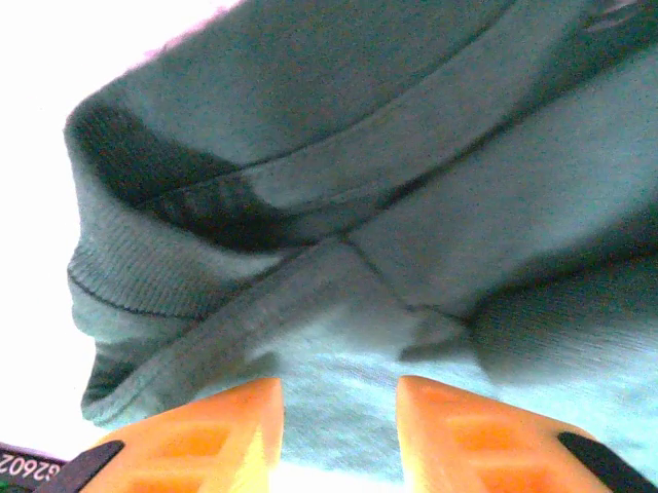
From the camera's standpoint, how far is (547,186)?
0.222 feet

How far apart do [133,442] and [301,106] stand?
59 mm

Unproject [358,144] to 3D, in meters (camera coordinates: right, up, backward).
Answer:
(0.004, 0.016, -0.064)

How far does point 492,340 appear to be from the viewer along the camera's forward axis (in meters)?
0.084

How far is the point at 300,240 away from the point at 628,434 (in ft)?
0.400

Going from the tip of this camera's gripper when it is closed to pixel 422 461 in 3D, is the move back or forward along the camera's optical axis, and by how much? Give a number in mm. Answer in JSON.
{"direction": "back", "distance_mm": 24}

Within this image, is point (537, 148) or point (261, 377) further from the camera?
point (261, 377)

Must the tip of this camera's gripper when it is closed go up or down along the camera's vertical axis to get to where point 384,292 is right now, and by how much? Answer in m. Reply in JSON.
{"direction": "up", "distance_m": 0.025}

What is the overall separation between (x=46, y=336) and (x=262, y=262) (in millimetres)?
74

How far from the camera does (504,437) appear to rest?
0.227 ft

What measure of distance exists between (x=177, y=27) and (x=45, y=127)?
3.1 centimetres

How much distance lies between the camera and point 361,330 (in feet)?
0.279

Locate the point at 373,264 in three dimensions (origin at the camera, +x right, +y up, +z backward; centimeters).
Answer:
(0.8, -0.3, -7.8)

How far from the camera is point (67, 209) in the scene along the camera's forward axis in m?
0.079

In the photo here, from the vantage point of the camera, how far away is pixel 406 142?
0.064 m

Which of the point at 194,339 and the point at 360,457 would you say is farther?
the point at 360,457

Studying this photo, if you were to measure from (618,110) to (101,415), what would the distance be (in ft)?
0.386

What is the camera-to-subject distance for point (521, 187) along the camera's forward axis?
0.068 metres

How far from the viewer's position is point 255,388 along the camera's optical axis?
0.082 meters

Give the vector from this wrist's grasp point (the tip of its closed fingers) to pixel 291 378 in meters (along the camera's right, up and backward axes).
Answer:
(-0.012, 0.002, -0.004)

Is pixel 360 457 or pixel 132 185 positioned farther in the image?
pixel 360 457

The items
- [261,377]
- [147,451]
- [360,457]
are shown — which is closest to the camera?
[147,451]

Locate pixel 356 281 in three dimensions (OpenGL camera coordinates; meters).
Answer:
(0.005, -0.007, -0.078)

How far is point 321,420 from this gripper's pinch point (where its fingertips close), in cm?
2.6

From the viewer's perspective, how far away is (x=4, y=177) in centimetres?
7.4

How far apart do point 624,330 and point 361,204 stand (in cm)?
5.2

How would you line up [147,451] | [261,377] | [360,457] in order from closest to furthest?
[147,451], [261,377], [360,457]
